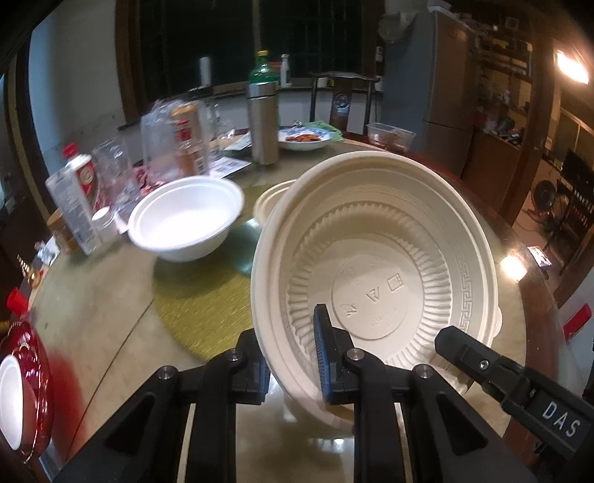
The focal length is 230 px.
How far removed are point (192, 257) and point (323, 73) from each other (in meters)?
1.398

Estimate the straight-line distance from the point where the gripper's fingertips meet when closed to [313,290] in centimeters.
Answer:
1.7

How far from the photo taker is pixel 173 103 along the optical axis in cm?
34.1

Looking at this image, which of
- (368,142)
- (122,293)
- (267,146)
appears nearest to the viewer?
(122,293)

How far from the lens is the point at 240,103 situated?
1.257 meters

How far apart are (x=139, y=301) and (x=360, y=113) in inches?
59.91

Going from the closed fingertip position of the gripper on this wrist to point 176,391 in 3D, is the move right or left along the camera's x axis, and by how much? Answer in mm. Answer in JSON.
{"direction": "left", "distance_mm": 39}

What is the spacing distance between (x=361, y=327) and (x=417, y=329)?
4.2 centimetres

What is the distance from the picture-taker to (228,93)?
1179 millimetres

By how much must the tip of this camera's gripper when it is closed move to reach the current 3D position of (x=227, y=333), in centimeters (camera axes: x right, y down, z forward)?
(-6.4, 4.4, 7.1)

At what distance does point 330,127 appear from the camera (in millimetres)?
681

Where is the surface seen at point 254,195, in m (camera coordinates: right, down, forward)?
(-0.067, -0.094, 0.373)

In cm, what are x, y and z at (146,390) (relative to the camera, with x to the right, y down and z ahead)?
(-4.8, 4.5, 5.2)

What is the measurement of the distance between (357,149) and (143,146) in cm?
56.7

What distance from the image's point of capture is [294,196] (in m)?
0.097

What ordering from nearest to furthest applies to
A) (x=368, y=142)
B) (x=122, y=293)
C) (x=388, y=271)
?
(x=388, y=271), (x=122, y=293), (x=368, y=142)

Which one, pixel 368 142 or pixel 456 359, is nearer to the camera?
pixel 456 359

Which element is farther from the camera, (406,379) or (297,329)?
(297,329)

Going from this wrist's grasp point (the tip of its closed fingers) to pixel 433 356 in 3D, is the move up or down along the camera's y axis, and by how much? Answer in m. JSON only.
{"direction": "down", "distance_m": 0.029}

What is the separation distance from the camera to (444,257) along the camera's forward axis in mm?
129

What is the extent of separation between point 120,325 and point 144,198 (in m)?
0.173

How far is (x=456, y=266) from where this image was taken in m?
0.122

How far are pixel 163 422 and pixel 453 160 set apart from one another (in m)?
1.878

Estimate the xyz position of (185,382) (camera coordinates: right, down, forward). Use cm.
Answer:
(-3.9, 4.7, 6.5)

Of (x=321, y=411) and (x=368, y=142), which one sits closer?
(x=321, y=411)

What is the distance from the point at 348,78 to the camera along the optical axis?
1.000 metres

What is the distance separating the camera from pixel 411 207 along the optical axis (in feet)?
0.427
